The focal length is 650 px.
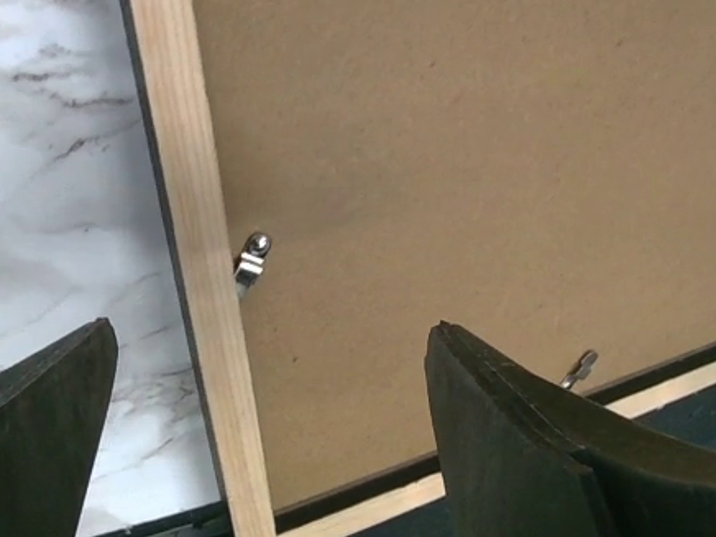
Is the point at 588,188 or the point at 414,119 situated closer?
the point at 414,119

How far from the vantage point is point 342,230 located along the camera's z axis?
21.5 centimetres

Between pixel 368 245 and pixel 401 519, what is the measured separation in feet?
0.487

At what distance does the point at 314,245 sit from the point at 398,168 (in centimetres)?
3.7

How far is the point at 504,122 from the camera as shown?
0.223 meters

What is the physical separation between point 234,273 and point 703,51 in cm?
19.2

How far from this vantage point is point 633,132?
251 mm

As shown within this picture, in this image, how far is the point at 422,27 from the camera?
0.192 metres

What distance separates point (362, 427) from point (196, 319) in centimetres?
9.4

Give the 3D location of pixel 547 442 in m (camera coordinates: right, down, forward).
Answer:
(0.023, 0.022, 0.082)

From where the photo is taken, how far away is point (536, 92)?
223 mm

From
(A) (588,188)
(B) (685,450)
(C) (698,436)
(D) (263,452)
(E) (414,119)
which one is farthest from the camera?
(C) (698,436)

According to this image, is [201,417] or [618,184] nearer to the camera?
[201,417]

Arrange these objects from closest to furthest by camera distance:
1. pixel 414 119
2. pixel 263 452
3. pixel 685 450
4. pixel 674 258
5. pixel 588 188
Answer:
1. pixel 685 450
2. pixel 414 119
3. pixel 263 452
4. pixel 588 188
5. pixel 674 258

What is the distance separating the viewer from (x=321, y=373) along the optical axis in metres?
0.233

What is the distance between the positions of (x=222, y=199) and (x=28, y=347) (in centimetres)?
7.6

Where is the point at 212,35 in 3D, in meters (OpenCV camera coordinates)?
(-0.039, -0.062, 0.168)

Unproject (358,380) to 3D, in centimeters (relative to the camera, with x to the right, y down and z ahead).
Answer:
(0.0, 4.2, 24.3)

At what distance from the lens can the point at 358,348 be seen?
0.779 feet

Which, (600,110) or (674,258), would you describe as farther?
(674,258)

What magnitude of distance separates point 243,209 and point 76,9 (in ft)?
0.232

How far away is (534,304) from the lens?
26.8 cm

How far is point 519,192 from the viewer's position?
0.242m
